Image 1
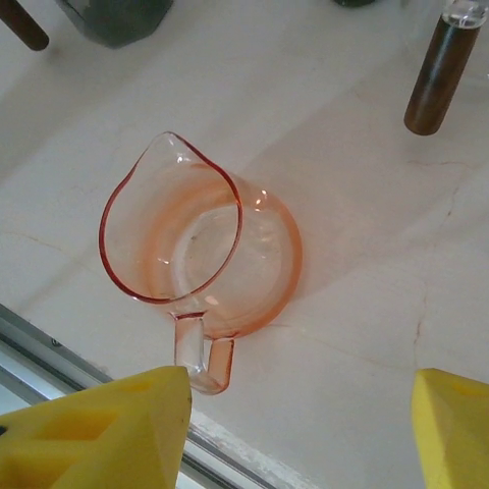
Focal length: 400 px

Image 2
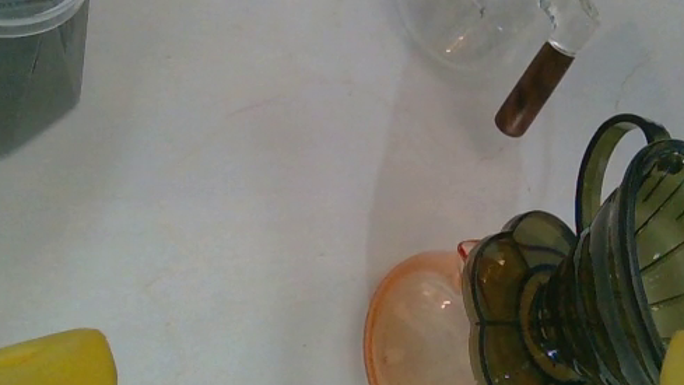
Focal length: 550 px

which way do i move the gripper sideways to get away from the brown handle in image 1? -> Left
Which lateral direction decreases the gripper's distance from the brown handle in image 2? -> Right
